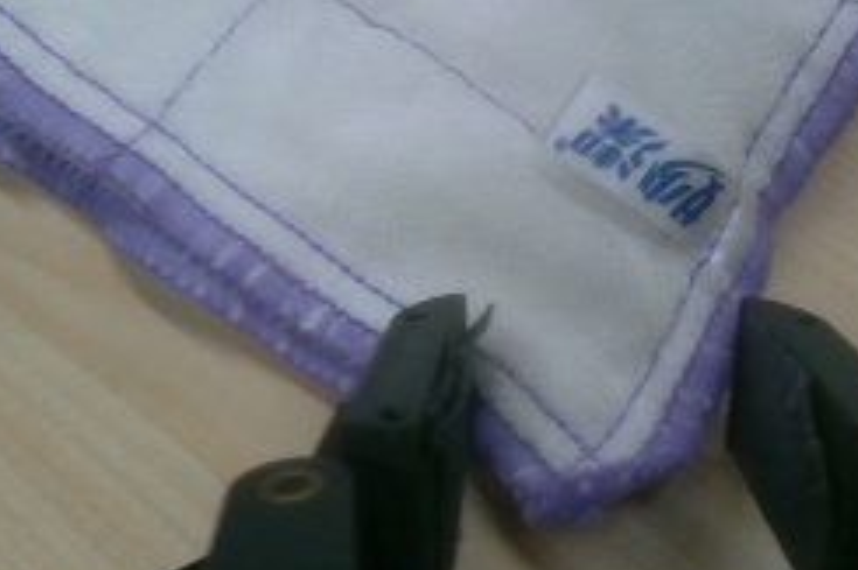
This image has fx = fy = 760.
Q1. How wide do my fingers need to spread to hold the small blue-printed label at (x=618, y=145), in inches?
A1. Probably around 0.5 inches.

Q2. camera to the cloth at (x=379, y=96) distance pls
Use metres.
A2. Estimated at 0.126 metres.

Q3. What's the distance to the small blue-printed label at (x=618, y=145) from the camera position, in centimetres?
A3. 11.8 centimetres, roughly.

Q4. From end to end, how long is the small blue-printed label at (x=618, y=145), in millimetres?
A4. Around 28 millimetres, longest side.

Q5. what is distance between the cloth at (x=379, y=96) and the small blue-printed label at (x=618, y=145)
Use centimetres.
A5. approx 4.0 centimetres

